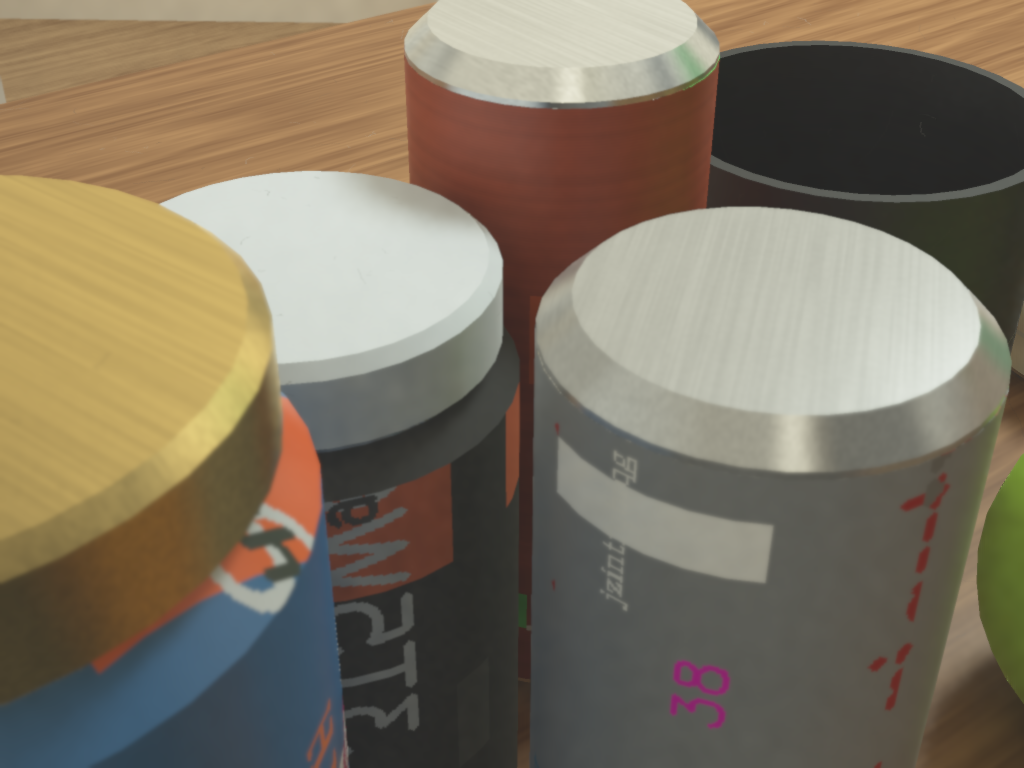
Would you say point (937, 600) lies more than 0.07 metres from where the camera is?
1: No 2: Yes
2
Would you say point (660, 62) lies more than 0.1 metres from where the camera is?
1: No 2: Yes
2
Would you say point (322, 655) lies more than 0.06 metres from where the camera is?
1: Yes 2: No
1
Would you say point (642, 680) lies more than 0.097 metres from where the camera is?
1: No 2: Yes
2
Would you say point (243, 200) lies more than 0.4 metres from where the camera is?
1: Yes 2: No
2
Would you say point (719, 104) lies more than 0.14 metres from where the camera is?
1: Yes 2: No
1
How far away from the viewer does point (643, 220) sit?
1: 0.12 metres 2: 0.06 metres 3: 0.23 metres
3
